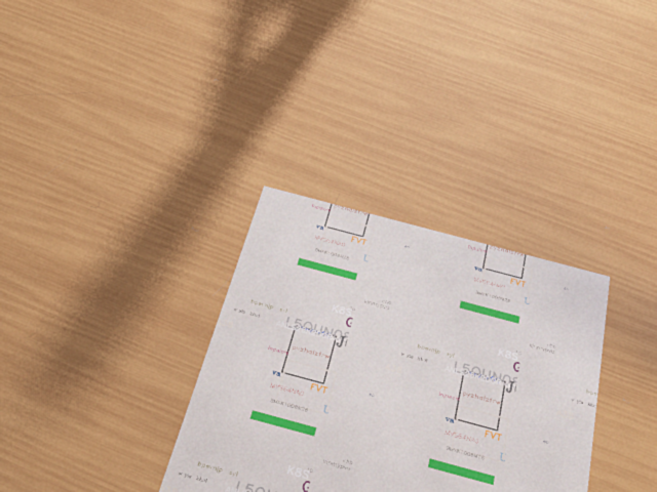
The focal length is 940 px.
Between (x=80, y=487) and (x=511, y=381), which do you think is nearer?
(x=80, y=487)

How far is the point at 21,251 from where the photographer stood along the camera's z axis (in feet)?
1.715

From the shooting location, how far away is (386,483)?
47.7cm

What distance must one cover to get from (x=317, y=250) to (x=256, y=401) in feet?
0.321

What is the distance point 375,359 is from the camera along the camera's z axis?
511 mm

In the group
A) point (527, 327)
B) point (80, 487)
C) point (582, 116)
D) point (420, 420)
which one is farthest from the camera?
point (582, 116)

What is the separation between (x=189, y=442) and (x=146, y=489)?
31mm

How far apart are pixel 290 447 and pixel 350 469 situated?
0.033 metres

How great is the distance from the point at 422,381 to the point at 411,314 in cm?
4.0

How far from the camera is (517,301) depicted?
1.763 ft

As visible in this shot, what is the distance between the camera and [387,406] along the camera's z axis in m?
0.498

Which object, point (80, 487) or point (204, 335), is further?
point (204, 335)

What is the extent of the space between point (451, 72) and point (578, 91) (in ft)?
0.279

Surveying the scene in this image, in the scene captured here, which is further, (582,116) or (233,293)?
(582,116)

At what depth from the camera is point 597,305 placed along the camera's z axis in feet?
1.775

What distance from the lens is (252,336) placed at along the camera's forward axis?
0.510m

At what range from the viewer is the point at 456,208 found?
565 millimetres

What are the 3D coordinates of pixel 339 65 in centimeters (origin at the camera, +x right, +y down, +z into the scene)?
(0.7, -11.8, 61.2)

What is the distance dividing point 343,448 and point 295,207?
0.147m

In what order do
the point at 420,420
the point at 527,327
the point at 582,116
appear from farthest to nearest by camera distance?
1. the point at 582,116
2. the point at 527,327
3. the point at 420,420

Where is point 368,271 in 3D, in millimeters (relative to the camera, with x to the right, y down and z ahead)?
(23, 14, 538)

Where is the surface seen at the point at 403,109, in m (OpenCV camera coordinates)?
(0.048, -0.087, 0.599)

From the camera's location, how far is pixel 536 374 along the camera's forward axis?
51.6 centimetres
